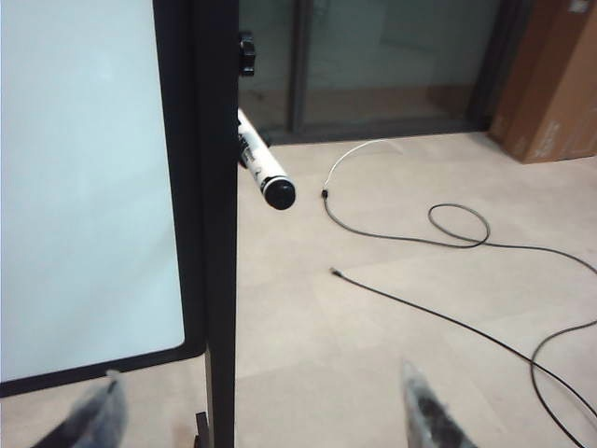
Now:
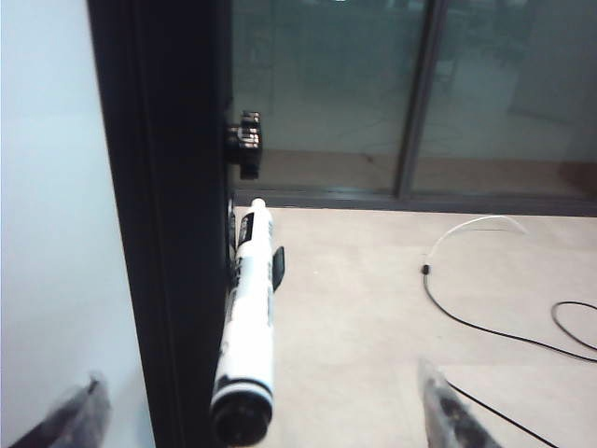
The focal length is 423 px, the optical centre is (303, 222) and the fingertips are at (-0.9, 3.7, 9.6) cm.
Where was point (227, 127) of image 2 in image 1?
[236, 37]
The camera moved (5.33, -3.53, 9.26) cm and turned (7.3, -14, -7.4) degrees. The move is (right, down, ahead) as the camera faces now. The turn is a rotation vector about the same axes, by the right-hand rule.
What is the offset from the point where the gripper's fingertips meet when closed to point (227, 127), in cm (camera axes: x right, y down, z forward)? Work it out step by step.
Same point in image 1: (236, 37)
Lens distortion: small
Corrected for the turn = (236, 37) rotated by (-7.3, 14, 7.4) degrees = (360, 98)
Disparity in x = 360 - 227 = 133 px
Pixels from centre = 360 - 303 = 57 px
Depth = (focal length * move right - pixels from centre * move ahead) / disparity = (423 * 5.33 - 57 * 9.26) / 133 = (2254.59 - 527.82) / 133 = 1726.77 / 133 = 13.0 cm
Right of the camera = (x - centre x) * depth / focal length = (227 - 303) * 13.0 / 423 = -2.3 cm
Down from the camera = (y - centre y) * depth / focal length = (127 - 222) * 13.0 / 423 = -2.9 cm
Offset = (right, down, depth) - fingertips = (-2.3, -2.9, 13.0) - (-0.9, 3.7, 9.6) = (-1.4, -6.6, 3.4) cm
Is that point where the fingertips would close? no
